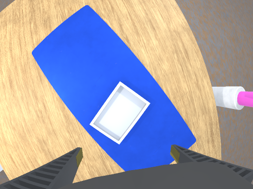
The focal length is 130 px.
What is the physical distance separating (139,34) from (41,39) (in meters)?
0.320

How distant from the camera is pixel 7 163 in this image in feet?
1.133

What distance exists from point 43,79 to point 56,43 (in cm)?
11.9

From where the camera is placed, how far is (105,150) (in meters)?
0.364

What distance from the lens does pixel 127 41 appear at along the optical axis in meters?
0.355

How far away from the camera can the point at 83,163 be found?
14.33 inches

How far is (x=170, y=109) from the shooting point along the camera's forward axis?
37.0 centimetres

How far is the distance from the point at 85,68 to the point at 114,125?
181 mm

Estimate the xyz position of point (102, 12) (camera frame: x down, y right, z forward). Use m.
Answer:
(-0.256, -0.071, 0.347)

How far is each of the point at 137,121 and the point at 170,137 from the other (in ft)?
0.397

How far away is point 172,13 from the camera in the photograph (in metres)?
0.359

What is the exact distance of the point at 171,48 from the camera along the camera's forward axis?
1.194 feet

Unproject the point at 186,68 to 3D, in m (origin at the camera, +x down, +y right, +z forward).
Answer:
(-0.080, 0.187, 0.369)

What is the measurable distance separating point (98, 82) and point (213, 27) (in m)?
1.530

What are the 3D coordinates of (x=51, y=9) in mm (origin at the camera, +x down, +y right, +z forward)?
(-298, -260, 334)

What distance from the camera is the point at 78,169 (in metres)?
0.364

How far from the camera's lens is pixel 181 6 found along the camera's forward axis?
1.110 metres

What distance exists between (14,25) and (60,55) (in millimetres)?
284
